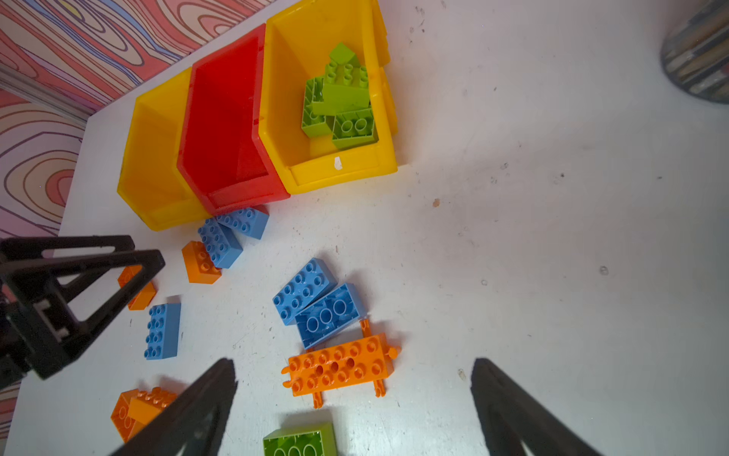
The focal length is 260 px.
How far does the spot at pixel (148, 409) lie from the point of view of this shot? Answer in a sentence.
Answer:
The scene depth at the spot at pixel (148, 409) is 28.8 centimeters.
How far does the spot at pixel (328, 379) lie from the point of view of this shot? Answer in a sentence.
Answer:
The scene depth at the spot at pixel (328, 379) is 22.5 centimeters.
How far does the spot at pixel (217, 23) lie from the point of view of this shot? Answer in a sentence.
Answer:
The scene depth at the spot at pixel (217, 23) is 49.1 centimeters.
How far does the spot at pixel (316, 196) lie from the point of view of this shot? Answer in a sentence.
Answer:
The scene depth at the spot at pixel (316, 196) is 30.6 centimeters.
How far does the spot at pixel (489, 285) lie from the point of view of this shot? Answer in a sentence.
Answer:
The scene depth at the spot at pixel (489, 285) is 21.4 centimeters.
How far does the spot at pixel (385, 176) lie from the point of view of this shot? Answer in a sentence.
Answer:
The scene depth at the spot at pixel (385, 176) is 27.8 centimeters.
